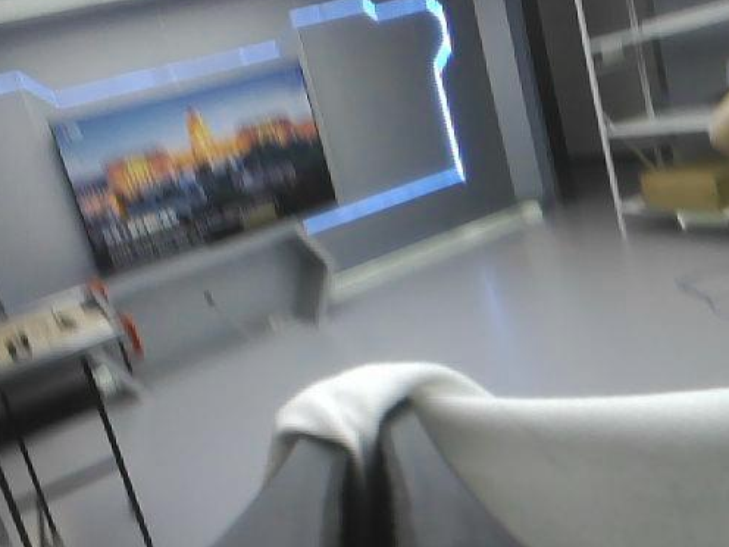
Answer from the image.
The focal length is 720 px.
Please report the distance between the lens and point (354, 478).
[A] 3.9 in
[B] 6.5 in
[A] 3.9 in
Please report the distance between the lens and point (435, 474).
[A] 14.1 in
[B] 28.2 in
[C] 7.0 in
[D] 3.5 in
[D] 3.5 in
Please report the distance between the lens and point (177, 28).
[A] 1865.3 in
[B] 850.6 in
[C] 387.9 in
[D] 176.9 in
[D] 176.9 in
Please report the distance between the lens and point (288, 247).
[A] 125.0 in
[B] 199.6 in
[B] 199.6 in
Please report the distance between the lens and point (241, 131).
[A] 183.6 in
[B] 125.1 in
[A] 183.6 in
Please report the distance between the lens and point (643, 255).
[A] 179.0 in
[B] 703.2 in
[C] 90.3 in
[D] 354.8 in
[A] 179.0 in
